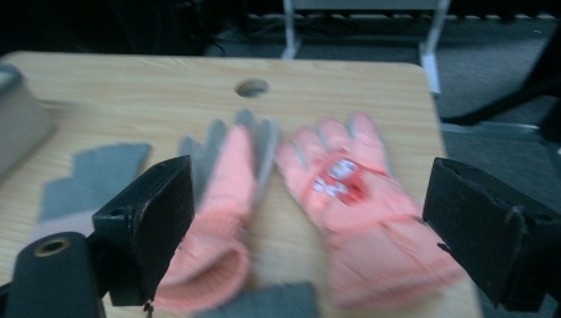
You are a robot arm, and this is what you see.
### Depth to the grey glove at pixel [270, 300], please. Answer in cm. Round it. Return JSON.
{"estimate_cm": 22}

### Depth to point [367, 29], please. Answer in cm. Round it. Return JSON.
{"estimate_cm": 180}

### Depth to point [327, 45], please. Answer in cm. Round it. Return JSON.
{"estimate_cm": 170}

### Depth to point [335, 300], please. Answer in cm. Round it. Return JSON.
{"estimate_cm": 19}

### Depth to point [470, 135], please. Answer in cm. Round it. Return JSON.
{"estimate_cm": 113}

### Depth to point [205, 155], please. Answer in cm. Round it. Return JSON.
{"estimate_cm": 30}

